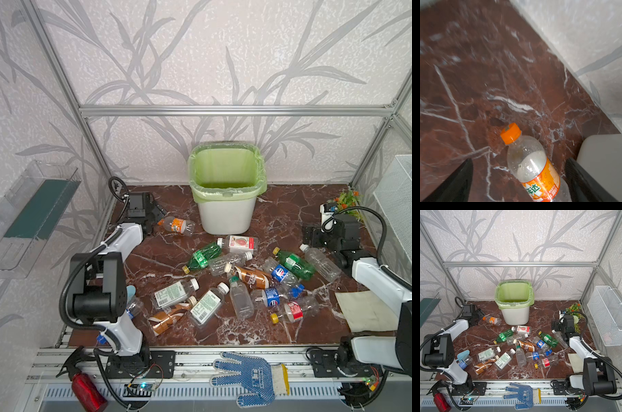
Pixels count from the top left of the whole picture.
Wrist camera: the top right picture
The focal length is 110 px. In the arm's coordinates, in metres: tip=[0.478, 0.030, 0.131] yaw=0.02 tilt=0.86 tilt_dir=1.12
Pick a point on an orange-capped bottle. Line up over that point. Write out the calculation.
Orange-capped bottle: pixel (533, 168)
Spot straight below the gripper: (486, 150)
Offset right in the image ≈ 0.055 m
Offset up in the image ≈ -0.020 m
Image right, in the arm's axes = (cos(yaw), sin(yaw)) = (cos(0.02), sin(0.02)) = (1.000, 0.020)
Image up, in the arm's axes = (-sin(yaw), cos(yaw)) = (-0.020, 1.000)
Move = offset right · image right + offset up · image up = 0.055 · (1.000, 0.020) + (-0.020) · (-0.020, 1.000) = (0.055, -0.019) m
Goal = tip + move = (0.478, 0.030) + (0.055, -0.019) = (0.533, 0.011) m
Length of the move = √(0.055² + (-0.019)²) = 0.058 m
Lined up before moving (within 0.02 m)? 0.058 ≥ 0.02, so no
